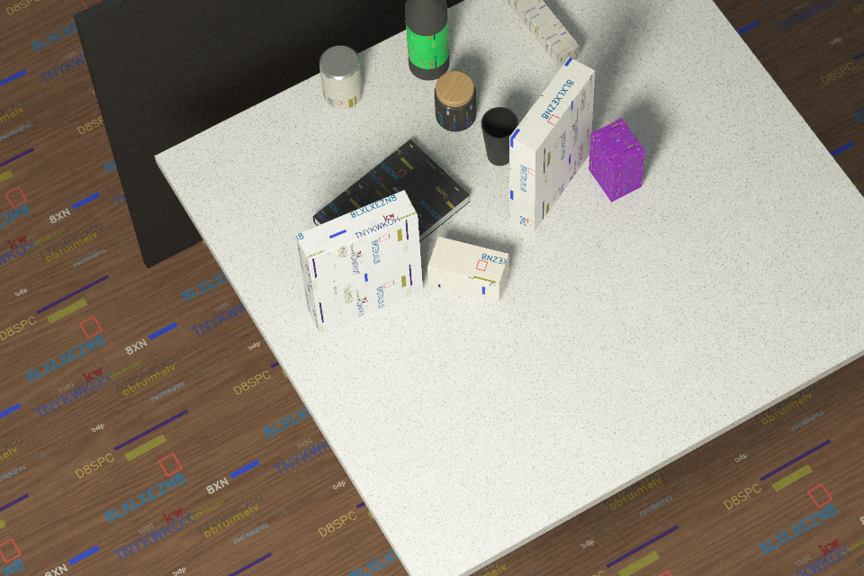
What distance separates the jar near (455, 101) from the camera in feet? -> 14.4 ft
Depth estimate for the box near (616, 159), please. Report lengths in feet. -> 14.1 ft
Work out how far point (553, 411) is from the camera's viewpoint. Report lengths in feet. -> 13.9 ft
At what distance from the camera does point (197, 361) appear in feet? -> 17.2 ft
